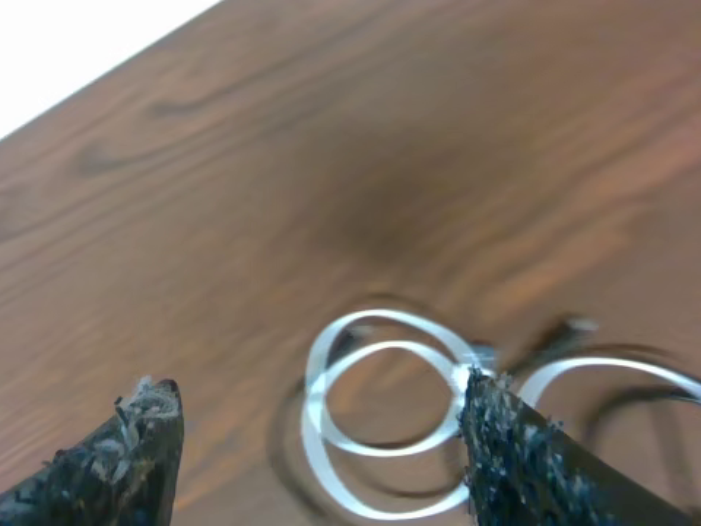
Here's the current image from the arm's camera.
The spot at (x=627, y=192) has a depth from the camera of two hundred ninety-four millimetres.
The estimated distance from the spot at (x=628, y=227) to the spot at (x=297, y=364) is two hundred twelve millimetres.
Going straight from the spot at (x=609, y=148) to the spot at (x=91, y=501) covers three hundred thirty millimetres.
